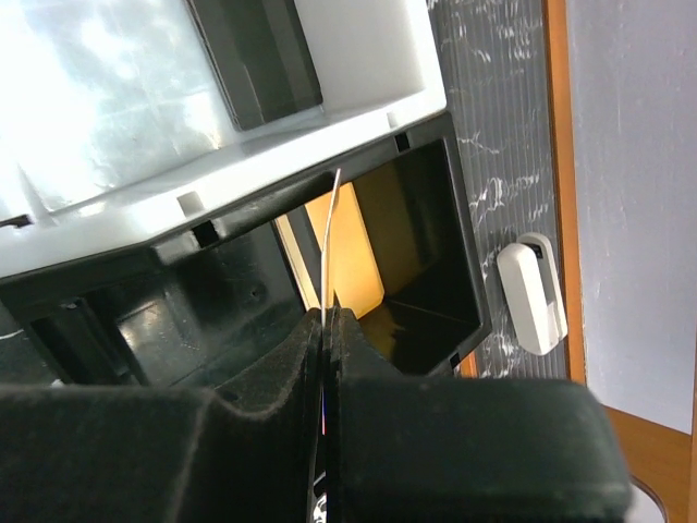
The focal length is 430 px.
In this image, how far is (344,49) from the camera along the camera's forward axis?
0.664ft

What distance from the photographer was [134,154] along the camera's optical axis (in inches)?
7.18

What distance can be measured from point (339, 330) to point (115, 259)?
6.7cm

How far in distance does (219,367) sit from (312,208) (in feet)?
0.310

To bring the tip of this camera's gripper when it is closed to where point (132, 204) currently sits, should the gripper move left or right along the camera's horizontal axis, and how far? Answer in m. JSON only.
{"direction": "left", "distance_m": 0.052}

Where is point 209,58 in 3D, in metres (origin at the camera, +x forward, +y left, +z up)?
(0.197, 0.065, 0.096)

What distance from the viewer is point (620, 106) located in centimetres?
41.5

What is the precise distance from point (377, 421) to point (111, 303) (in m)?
0.178

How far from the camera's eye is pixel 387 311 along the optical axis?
0.842 ft

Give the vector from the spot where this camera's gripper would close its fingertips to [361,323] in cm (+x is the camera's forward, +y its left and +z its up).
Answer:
(10.5, -1.5, -1.7)

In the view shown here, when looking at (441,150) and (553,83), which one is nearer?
(441,150)

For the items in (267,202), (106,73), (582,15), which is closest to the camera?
(267,202)

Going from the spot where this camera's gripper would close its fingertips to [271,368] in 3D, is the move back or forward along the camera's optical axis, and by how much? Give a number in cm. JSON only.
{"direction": "back", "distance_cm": 6.2}

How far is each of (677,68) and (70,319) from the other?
1.593 feet

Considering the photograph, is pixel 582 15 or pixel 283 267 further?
pixel 582 15

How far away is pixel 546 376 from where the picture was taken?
442mm

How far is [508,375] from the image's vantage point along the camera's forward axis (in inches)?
15.72

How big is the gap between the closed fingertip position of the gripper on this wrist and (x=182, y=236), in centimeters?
5.4

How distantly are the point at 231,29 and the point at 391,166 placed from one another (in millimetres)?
100

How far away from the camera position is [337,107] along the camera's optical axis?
0.223m

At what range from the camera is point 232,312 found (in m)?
0.214

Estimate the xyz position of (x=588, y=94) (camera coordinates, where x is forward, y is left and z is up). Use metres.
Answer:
(0.429, -0.242, 0.173)

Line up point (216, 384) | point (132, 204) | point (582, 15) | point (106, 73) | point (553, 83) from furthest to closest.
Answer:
1. point (582, 15)
2. point (553, 83)
3. point (216, 384)
4. point (106, 73)
5. point (132, 204)

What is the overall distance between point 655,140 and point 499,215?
0.619ft

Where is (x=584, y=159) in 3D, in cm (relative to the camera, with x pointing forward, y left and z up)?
(45.4, -25.1, 11.3)

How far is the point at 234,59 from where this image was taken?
20.3cm

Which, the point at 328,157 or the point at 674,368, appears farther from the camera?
the point at 674,368
